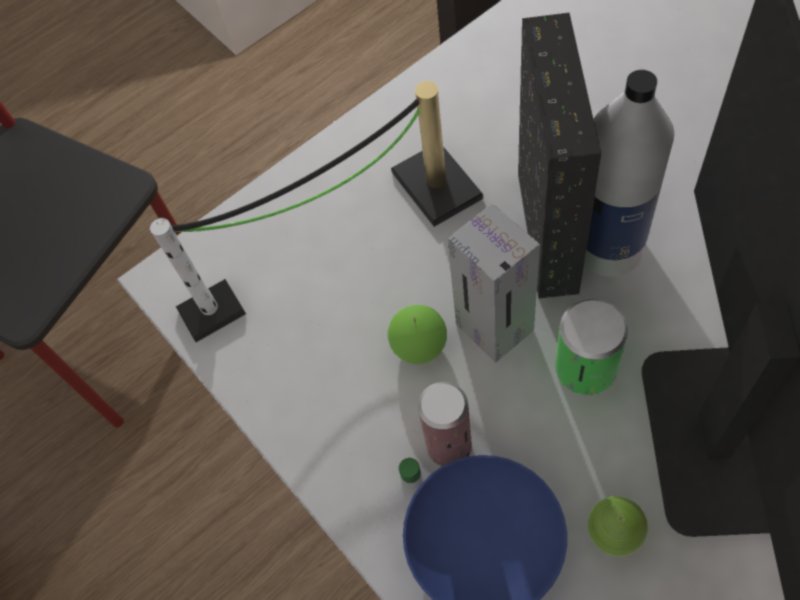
### Any idea how wide the can @ (590, 346) is? (in inches) Leave out the unit.
3

### Find the distance between the box @ (494, 281) and the camera. (in inches) Leave out the unit.
36

### Before I do anything, I need to know how wide the box @ (494, 281) is. (in inches) Leave out the unit.
4

